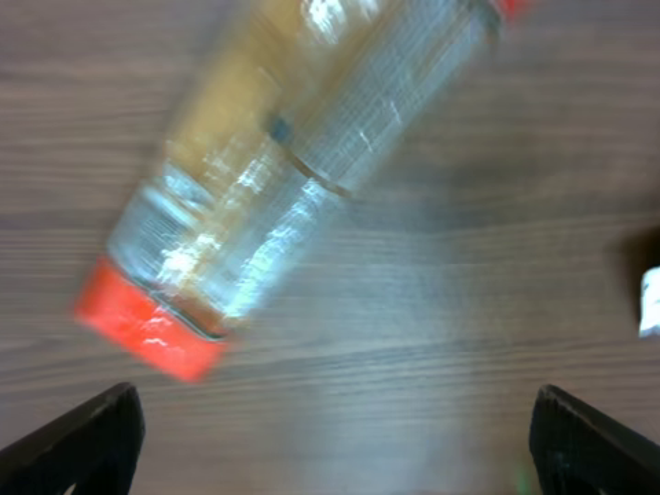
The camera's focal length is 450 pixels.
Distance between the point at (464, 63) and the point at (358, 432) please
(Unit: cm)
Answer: 24 centimetres.
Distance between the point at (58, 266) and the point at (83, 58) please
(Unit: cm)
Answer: 12 centimetres.
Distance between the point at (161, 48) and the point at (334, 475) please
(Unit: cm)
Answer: 31 centimetres.
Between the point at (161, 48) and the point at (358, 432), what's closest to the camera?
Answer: The point at (161, 48).
